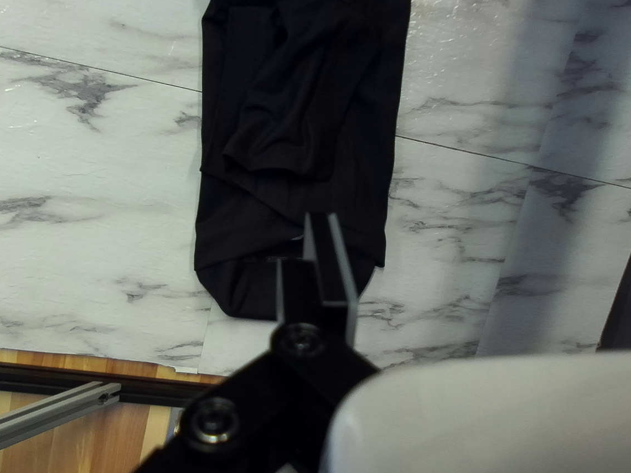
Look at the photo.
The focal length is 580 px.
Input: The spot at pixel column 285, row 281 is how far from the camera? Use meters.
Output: 0.131 m, roughly.
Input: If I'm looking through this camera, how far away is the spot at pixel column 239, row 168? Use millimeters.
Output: That's 532 mm.
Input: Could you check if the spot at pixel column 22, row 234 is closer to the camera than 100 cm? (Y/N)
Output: Y
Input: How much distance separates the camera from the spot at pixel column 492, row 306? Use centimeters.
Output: About 67.3 cm.
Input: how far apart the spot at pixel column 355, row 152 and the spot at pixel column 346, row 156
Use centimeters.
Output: Straight line: 1.1 cm.
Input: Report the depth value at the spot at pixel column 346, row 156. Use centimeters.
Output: I'd say 54.7 cm.
